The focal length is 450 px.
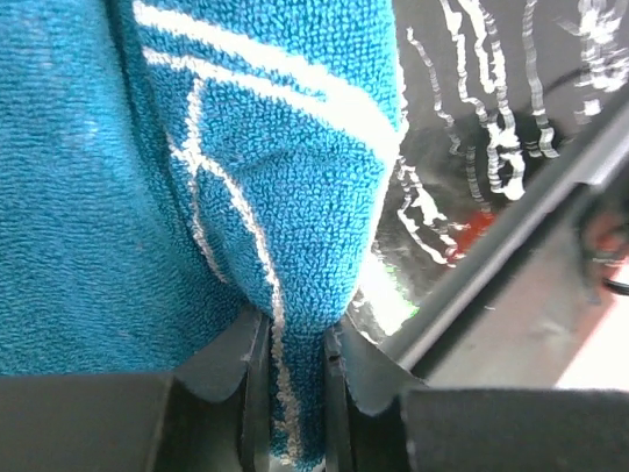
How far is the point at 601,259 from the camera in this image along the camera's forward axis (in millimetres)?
307

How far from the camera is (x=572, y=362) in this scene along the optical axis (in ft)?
1.074

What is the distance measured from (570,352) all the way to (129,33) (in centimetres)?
33.7

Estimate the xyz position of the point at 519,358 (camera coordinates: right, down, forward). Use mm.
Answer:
(127, 77, 281)

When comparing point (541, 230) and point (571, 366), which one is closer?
point (541, 230)

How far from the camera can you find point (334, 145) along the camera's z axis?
0.338 feet

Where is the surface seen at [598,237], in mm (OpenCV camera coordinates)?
(186, 1, 298)

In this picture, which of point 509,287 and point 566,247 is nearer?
point 509,287

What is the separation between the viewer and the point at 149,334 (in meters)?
0.115

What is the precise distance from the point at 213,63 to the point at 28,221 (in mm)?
53

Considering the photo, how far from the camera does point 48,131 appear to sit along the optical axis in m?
0.095

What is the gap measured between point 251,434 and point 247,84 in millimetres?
69

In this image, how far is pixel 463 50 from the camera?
0.204 metres

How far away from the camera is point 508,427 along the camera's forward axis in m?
0.032

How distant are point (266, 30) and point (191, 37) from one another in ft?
0.052

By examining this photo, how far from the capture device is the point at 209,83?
0.097 meters

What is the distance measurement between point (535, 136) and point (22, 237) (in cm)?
24.5

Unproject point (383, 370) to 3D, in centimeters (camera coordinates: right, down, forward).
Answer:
(1.3, 2.5, 8.4)

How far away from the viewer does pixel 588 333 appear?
32.9cm

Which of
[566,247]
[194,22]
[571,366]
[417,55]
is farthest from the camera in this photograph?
[571,366]

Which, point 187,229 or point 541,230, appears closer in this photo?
point 187,229

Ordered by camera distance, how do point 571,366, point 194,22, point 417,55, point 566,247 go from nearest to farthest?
point 194,22 → point 417,55 → point 566,247 → point 571,366

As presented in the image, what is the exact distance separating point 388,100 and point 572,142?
22.3 centimetres
